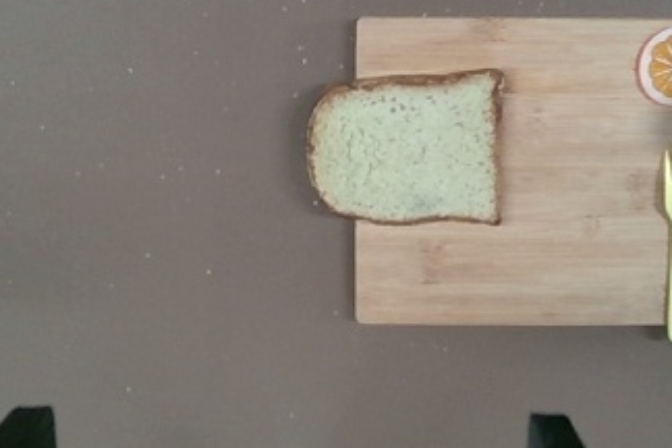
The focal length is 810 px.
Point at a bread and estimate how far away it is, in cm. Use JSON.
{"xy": [403, 146], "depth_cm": 58.2}
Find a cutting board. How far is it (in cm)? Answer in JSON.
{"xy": [579, 245], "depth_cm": 61.5}
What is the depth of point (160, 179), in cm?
62.4
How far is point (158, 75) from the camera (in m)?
0.607
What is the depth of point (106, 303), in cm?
64.6
